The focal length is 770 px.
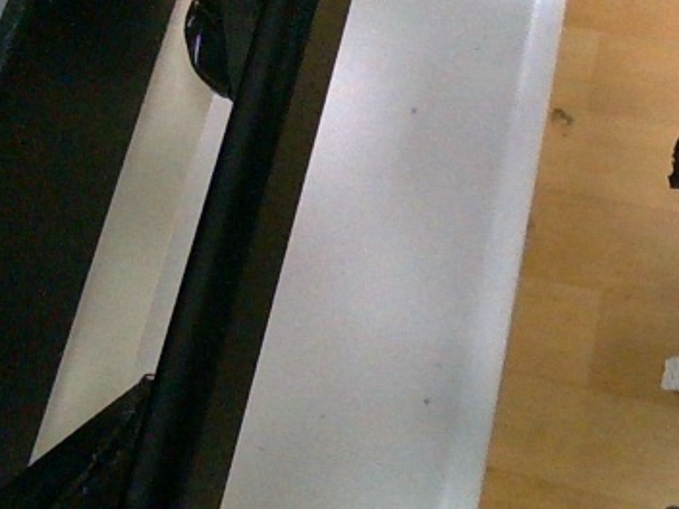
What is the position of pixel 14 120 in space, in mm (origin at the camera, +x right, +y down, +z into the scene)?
(-40, -17, 99)

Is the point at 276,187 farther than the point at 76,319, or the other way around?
the point at 76,319

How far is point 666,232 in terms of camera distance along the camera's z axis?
0.945 metres

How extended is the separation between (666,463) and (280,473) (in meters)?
0.780

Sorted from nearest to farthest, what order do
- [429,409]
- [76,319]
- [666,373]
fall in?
[76,319] → [429,409] → [666,373]

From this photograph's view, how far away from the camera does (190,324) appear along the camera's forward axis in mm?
87

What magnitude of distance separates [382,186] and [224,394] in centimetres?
17.8

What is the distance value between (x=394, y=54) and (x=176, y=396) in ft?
0.680

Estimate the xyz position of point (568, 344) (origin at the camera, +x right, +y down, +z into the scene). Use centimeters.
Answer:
(28.7, 11.2, 95.0)

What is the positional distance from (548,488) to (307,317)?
0.760 meters

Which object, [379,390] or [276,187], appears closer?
[276,187]

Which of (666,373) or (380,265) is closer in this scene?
(380,265)

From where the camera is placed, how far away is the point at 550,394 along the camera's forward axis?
0.943 meters

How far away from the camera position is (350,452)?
0.798ft

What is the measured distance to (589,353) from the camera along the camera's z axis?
94.1 centimetres

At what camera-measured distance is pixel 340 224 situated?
261 millimetres

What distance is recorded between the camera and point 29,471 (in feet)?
0.269

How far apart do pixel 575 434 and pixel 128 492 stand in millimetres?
914

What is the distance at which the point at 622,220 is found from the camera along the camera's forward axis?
0.964 metres

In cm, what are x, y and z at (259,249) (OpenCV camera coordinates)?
(-0.9, -0.1, 8.9)

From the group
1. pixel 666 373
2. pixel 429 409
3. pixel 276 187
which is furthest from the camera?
pixel 666 373

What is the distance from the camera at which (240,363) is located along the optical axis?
91 mm

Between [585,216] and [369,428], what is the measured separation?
2.638ft
